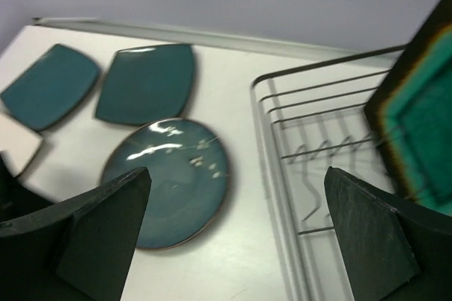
Question: If this image were projected onto a see-through screen, is the brown-rimmed teal square plate at <432, 130> on the left or right for viewers on the projector's side? Return JSON.
Answer: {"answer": "right"}

Question: Measuring sideways from the brown-rimmed teal square plate at <432, 130>, which edge of the frame, right or left, could a ruler reach only in the longest distance? Return JSON.
Answer: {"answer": "left"}

